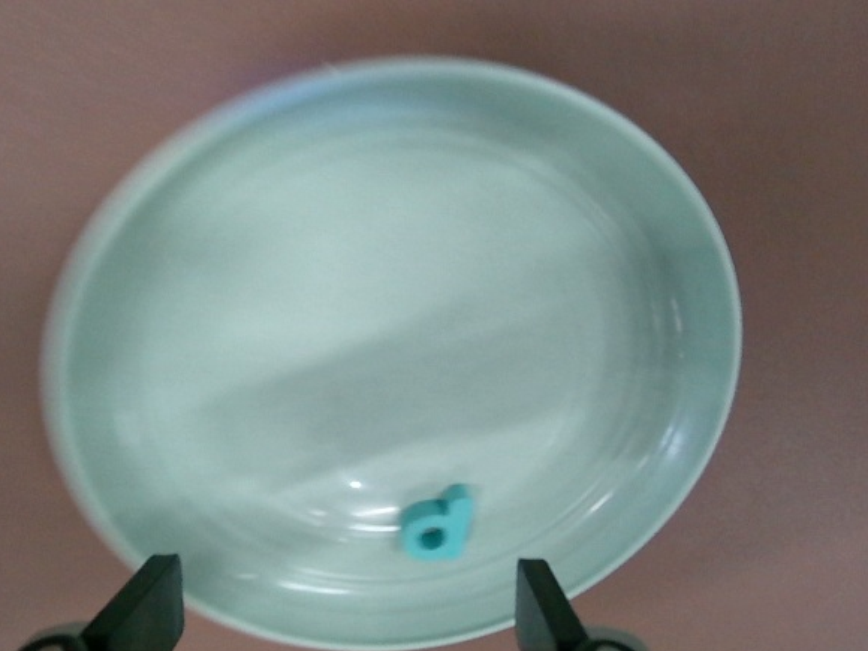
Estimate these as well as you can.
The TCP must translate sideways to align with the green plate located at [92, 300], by 66 mm left.
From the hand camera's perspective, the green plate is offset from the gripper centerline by 77 mm up.
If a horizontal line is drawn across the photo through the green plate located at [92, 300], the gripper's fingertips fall below it.
